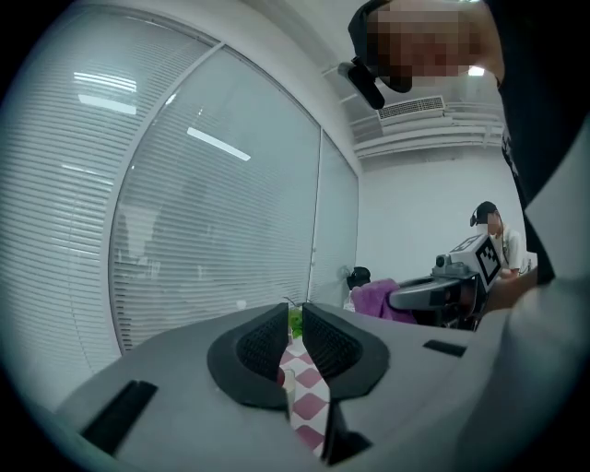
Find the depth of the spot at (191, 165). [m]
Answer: Estimated at 0.446m.
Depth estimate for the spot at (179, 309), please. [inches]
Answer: Its depth is about 16.1in.
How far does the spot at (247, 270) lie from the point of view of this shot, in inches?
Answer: That's 25.8in.
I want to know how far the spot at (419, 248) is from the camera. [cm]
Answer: Close to 143.1cm.
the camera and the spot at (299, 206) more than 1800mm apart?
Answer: no
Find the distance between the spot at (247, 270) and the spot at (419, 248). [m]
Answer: Roughly 1.974m.
